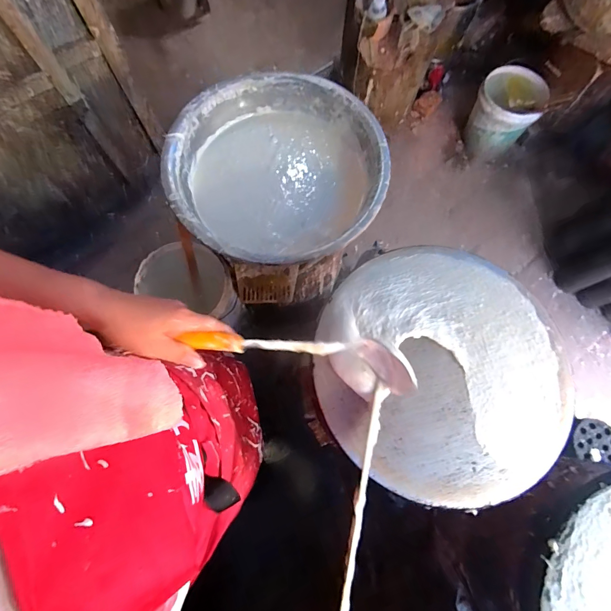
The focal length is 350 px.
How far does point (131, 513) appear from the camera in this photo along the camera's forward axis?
0.23 m

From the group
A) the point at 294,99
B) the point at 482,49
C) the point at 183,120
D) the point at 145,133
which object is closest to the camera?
the point at 183,120

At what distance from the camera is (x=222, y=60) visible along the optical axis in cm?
192.0

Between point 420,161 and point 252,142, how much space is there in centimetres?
103.0

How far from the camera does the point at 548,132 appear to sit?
1624 millimetres

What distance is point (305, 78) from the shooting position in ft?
2.86

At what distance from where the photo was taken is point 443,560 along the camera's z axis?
731mm

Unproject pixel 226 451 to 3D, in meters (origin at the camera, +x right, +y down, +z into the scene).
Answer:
(-0.106, 0.197, 0.469)

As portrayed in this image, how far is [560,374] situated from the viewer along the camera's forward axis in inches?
20.14

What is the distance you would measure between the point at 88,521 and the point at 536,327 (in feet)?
1.93

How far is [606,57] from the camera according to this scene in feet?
4.03

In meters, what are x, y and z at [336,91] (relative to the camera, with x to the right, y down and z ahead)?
(0.075, -0.522, 0.851)

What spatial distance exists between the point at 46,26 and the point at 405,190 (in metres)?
1.36

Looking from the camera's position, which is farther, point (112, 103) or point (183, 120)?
point (112, 103)

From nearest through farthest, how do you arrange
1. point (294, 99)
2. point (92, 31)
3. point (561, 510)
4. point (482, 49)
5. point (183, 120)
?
point (561, 510)
point (183, 120)
point (294, 99)
point (92, 31)
point (482, 49)

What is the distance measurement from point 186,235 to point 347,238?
50.0cm

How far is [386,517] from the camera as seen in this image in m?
1.27

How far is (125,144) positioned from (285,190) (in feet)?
3.01

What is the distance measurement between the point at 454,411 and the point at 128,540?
413 mm

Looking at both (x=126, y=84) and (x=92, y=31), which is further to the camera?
(x=126, y=84)

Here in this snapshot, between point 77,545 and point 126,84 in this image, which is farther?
point 126,84

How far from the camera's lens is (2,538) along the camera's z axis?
15.8cm

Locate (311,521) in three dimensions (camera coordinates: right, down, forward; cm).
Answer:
(1.8, 69.9, 112.9)
